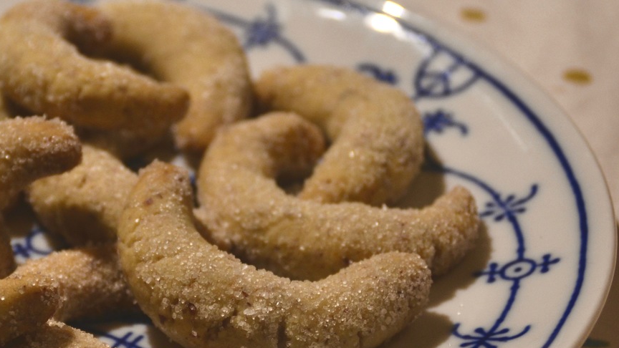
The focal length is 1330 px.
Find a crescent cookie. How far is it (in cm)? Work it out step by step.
Pixel: (251, 293)
Edges: (119, 250), (400, 329)
Size in pixels = sqrt((400 - 119)**2 + (329 - 250)**2) = 292 px
Physical size ~ 5.5 cm
Depth = focal length * physical size / size in pixels = 1330 * 5.5 / 292 = 25.1 cm
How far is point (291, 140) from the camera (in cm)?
30.3
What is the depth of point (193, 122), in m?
0.309
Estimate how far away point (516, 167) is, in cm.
30.1
